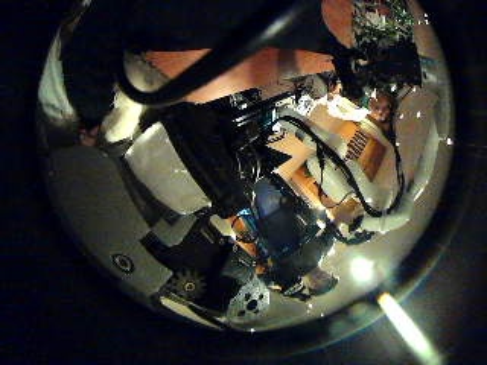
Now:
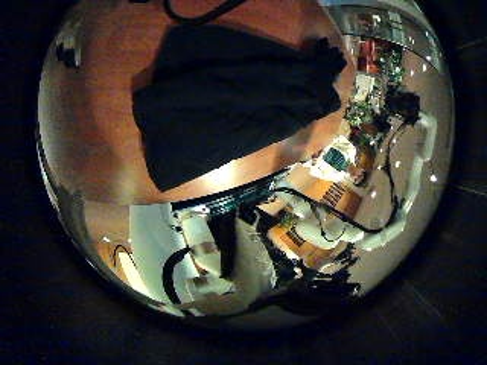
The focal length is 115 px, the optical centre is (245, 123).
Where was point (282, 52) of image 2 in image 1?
out of view
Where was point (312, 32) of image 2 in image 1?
out of view
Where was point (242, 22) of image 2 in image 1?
out of view
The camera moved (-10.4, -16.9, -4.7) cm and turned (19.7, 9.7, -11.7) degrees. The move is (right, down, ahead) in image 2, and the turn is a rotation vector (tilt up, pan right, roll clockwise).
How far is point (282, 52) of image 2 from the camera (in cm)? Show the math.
Match in image 1: out of view, so can't triangulate
Depth by eye ~ 19.4 cm
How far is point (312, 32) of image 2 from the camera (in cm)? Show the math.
Match in image 1: out of view, so can't triangulate
Depth by eye ~ 23.5 cm
